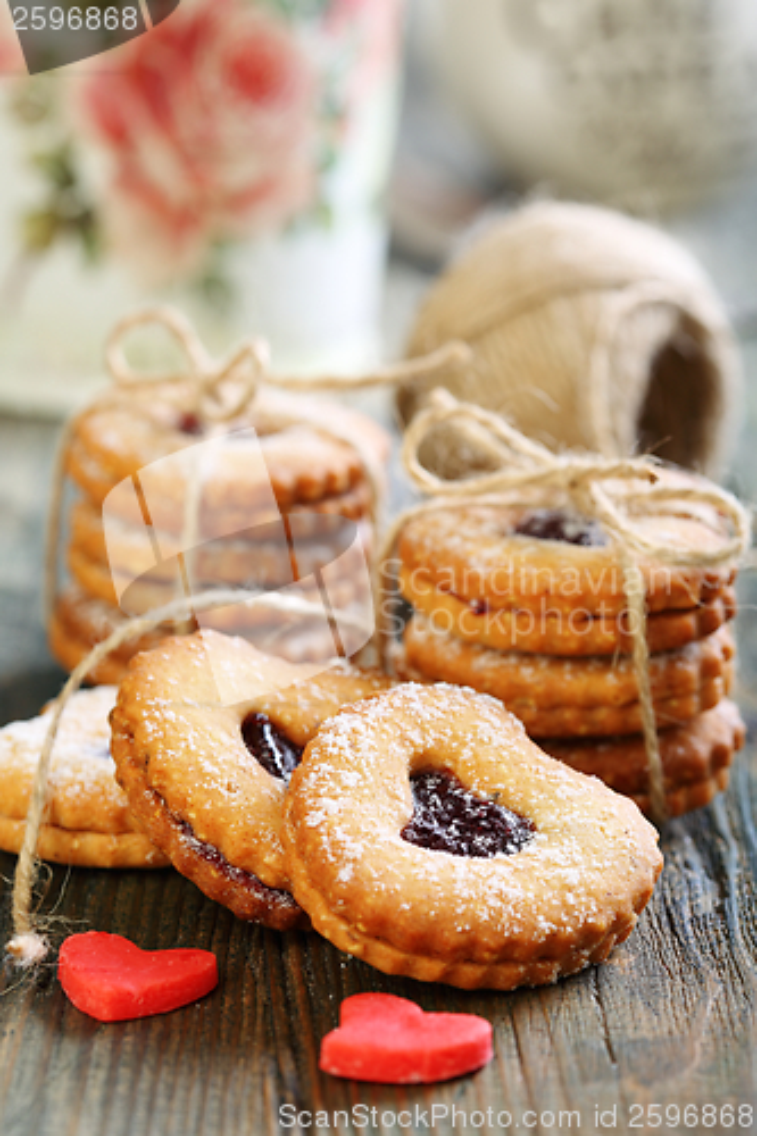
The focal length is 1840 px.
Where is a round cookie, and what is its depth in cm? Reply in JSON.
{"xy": [412, 862], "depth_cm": 27.4}
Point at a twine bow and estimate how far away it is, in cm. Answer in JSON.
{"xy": [587, 498], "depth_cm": 32.8}
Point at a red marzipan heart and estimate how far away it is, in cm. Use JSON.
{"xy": [403, 1041], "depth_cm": 26.9}
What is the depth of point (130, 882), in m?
0.311
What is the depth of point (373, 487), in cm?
36.9
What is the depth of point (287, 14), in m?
0.459
